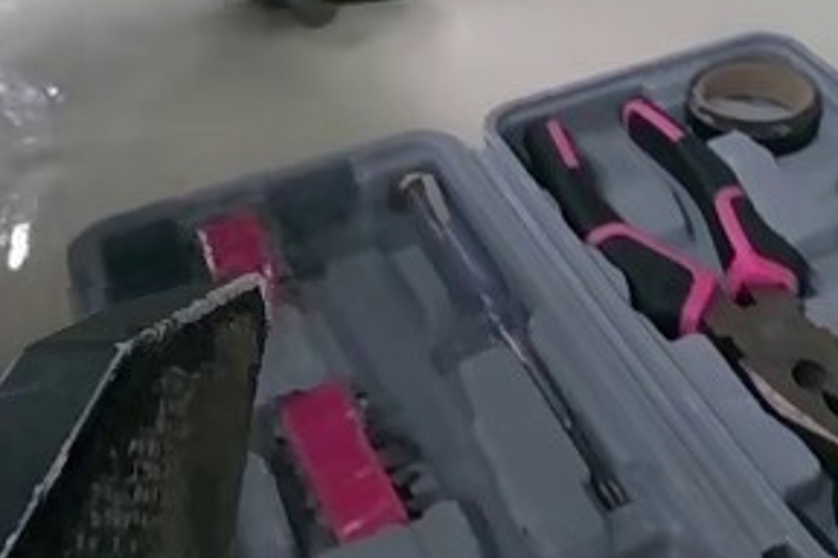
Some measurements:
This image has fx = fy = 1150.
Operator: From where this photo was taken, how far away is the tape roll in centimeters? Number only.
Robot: 37.4
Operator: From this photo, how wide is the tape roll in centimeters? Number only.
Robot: 4.2
